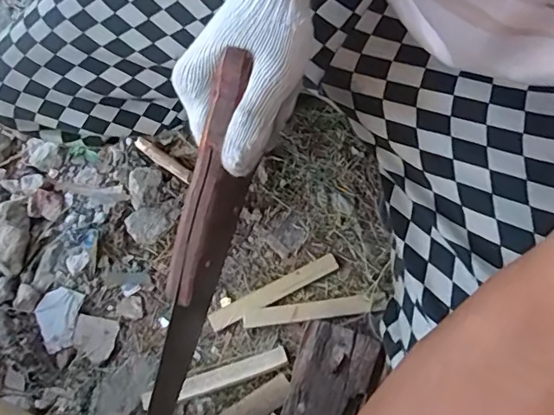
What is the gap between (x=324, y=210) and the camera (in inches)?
26.16

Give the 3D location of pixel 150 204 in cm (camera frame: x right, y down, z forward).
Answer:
(-17.2, -0.8, 67.4)

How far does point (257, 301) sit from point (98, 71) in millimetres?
326

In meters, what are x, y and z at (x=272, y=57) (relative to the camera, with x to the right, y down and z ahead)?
(-0.003, -0.091, 0.296)

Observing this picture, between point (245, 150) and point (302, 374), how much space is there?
33.3 centimetres

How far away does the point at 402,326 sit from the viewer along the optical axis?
0.41m

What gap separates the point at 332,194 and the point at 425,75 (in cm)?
29.9

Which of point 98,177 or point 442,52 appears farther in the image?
point 98,177

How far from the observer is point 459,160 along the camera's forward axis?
1.207 ft

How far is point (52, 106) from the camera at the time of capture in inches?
19.16

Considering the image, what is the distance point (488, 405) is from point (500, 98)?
0.699 ft

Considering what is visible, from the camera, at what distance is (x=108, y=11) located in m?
0.45

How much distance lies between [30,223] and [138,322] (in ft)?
0.66

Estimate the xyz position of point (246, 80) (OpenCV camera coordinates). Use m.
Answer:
(-0.019, -0.078, 0.299)

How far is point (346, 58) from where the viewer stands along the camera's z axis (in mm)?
398

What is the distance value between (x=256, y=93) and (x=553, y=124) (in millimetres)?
212

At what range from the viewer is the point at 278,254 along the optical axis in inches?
25.80

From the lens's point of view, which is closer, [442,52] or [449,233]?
[442,52]

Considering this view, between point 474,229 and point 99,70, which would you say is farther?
point 99,70

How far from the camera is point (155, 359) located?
61.7 cm

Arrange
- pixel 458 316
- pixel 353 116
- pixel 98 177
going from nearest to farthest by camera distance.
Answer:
pixel 458 316, pixel 353 116, pixel 98 177

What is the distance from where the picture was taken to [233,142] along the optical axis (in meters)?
0.29

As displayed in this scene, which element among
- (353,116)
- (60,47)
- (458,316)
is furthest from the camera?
(60,47)
